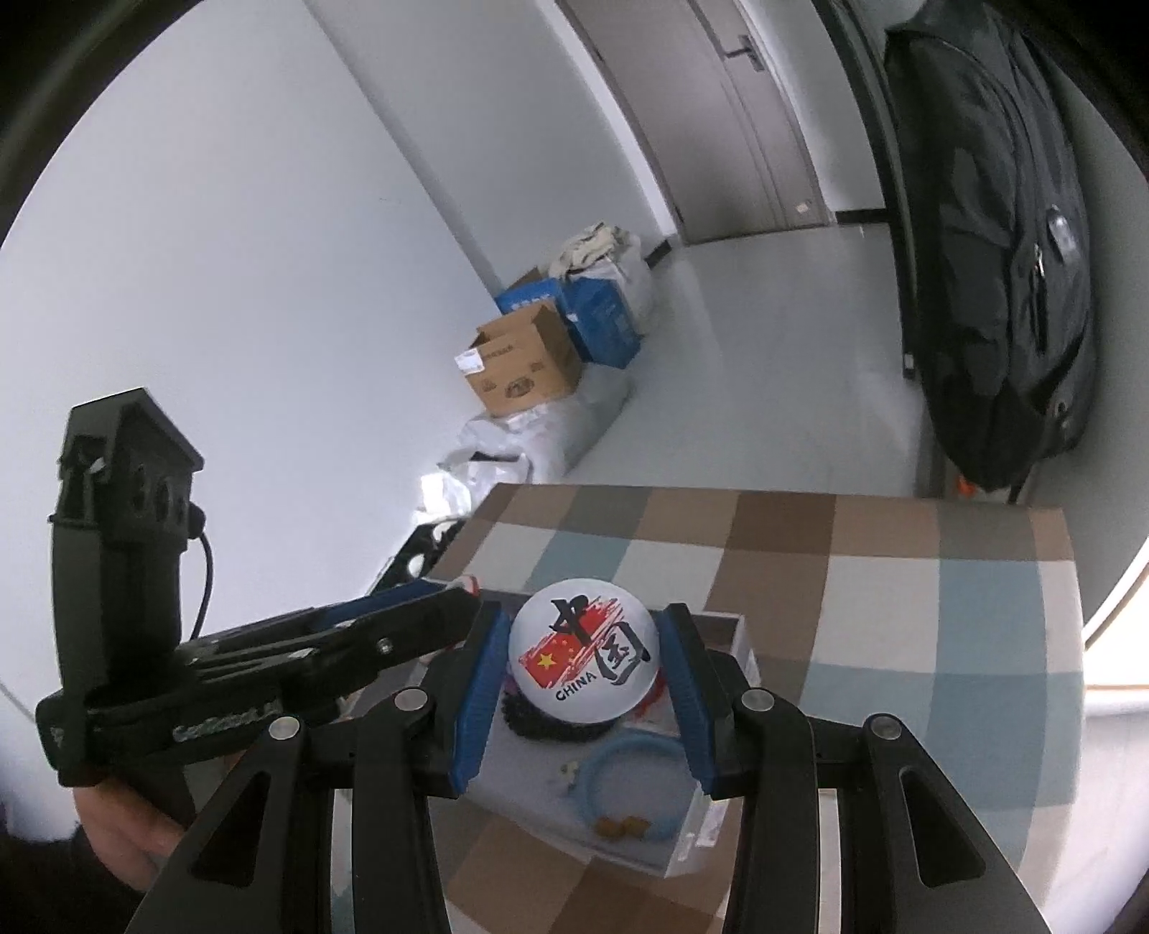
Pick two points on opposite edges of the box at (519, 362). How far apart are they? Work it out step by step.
Actual size ≈ 28.7 cm
Opposite edges: (472, 387), (569, 338)
Size in pixels = √((569 − 472)² + (387 − 338)²) = 109 px
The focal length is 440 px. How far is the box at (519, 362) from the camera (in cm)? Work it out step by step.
Depth = focal length × actual size / size in pixels = 440 × 28.7 / 109 = 115.9 cm
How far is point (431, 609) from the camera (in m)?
0.13
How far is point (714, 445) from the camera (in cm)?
95.4
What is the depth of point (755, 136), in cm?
146.8
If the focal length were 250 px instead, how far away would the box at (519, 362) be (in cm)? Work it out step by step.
Depth = focal length × actual size / size in pixels = 250 × 28.7 / 109 = 65.8 cm
